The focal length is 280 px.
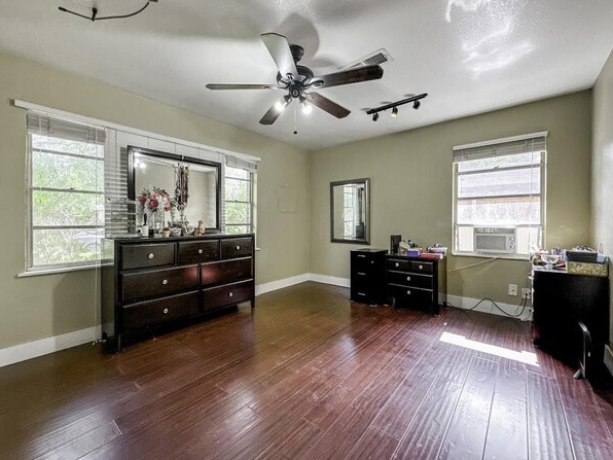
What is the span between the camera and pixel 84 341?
2.82m

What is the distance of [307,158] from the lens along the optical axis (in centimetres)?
556

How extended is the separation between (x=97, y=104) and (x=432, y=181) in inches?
168

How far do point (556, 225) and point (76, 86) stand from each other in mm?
5352

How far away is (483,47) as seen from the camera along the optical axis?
2.26 meters

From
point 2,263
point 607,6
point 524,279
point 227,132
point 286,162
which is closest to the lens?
point 607,6

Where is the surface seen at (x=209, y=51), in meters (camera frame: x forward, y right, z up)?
(2.29, -0.81, 1.48)

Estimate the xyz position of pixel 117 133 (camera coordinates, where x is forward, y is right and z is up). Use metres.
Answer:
(3.01, -2.06, 1.06)

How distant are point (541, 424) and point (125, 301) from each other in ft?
10.8

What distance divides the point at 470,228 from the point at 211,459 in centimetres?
383

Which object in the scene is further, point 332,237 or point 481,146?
point 332,237

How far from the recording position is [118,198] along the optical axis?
3.01 metres

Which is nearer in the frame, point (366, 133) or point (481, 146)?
point (481, 146)

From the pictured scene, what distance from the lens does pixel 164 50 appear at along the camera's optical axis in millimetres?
2281

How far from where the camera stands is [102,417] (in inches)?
68.8

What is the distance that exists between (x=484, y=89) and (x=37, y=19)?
3.94 m

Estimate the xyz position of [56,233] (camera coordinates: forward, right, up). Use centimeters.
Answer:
(265, -240, -3)

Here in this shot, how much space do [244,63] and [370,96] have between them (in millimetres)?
1474

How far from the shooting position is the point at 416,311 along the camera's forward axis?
3.77m

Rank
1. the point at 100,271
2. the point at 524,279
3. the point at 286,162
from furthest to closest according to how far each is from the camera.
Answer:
1. the point at 286,162
2. the point at 524,279
3. the point at 100,271

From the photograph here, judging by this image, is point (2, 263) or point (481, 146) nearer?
point (2, 263)

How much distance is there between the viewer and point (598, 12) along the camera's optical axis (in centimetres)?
188

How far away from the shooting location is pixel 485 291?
372 centimetres
